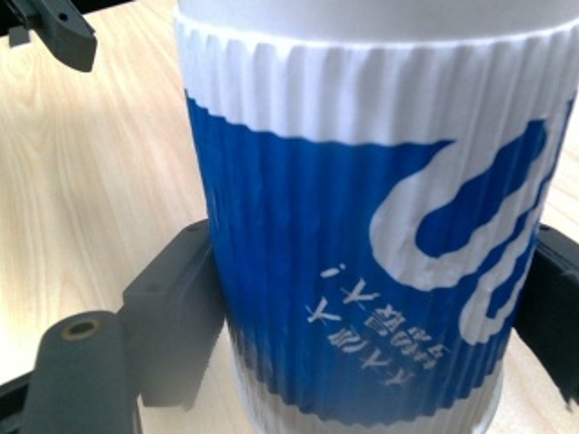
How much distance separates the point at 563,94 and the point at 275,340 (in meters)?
0.057

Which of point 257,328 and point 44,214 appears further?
point 44,214

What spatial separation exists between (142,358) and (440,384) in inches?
2.00

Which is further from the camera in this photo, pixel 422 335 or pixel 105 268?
pixel 105 268

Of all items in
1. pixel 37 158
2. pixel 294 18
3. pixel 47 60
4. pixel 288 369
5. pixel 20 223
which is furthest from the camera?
pixel 47 60

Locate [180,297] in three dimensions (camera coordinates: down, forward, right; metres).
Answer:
(0.014, 0.068, -0.018)

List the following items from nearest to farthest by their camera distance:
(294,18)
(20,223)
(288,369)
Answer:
(294,18) < (288,369) < (20,223)

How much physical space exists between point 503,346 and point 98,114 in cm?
36.6

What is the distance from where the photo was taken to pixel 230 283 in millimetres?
72

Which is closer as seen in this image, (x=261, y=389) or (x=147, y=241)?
(x=261, y=389)

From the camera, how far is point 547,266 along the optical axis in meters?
0.072

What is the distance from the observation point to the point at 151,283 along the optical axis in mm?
71

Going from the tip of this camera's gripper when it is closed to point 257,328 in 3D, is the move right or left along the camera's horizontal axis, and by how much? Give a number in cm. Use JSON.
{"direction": "left", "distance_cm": 2.5}

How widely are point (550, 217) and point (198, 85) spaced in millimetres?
247

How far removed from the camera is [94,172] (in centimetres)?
30.7

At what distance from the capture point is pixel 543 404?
171mm

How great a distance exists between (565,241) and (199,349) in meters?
0.076

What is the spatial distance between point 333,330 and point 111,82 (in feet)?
1.300

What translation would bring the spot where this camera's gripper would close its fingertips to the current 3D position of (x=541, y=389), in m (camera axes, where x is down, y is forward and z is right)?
(0.075, 0.063, 0.099)

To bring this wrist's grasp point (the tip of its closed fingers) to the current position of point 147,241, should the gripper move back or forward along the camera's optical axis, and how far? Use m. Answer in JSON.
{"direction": "forward", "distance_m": 0.148}

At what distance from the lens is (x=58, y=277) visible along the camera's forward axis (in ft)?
0.820

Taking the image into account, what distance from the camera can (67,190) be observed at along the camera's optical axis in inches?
11.72

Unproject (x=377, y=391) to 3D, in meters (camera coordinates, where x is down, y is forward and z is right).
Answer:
(0.030, 0.065, 0.015)

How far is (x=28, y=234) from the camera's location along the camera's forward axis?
0.902 ft

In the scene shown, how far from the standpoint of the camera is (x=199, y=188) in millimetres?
283

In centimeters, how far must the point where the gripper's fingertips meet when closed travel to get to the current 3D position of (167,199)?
19.9

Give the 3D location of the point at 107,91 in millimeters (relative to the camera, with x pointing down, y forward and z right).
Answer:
(-116, 376, -166)
